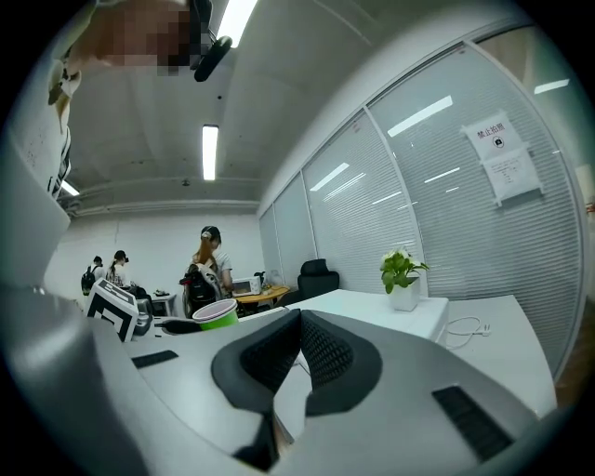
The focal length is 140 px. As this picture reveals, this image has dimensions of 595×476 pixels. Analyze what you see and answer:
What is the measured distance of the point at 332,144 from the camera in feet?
4.510

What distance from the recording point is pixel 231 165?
119.03 inches

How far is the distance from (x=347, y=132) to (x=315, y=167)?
573mm

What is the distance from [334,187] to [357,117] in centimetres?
75.4

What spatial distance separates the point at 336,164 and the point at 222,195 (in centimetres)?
334.2

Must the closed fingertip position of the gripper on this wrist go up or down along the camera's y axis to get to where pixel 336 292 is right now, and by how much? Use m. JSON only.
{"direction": "down", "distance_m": 0.181}

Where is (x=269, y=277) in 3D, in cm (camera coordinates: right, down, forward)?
(-80.1, 89.8, 336.1)

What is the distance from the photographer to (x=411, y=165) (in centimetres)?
77.1

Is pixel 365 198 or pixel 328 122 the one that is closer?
pixel 365 198

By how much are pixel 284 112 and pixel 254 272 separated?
11.860 ft

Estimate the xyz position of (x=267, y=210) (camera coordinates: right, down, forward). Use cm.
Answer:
(-79.6, -71.2, 316.8)

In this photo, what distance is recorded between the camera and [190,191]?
3103 mm

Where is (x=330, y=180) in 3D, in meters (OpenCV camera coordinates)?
(0.317, -0.664, 1.456)

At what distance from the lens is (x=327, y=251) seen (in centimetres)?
157.7

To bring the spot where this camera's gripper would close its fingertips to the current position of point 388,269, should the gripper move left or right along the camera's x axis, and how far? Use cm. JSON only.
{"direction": "right", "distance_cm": 21.4}

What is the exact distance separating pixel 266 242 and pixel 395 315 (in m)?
3.280

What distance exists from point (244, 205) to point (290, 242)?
1.920m

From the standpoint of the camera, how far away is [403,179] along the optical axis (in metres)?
0.838

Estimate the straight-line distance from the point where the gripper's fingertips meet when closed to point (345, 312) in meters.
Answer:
0.326

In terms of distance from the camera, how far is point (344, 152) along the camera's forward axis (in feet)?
4.109

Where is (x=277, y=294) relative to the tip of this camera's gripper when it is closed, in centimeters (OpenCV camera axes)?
(-34.9, 73.2, 188.1)

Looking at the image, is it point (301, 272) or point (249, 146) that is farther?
point (249, 146)

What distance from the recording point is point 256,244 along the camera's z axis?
3.687 meters

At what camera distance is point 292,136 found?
2.009 meters

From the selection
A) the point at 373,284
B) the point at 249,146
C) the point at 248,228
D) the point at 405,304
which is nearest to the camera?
the point at 405,304

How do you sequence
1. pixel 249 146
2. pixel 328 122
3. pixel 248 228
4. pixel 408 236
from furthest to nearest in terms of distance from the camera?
pixel 248 228 > pixel 249 146 > pixel 328 122 > pixel 408 236

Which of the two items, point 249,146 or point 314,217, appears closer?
point 314,217
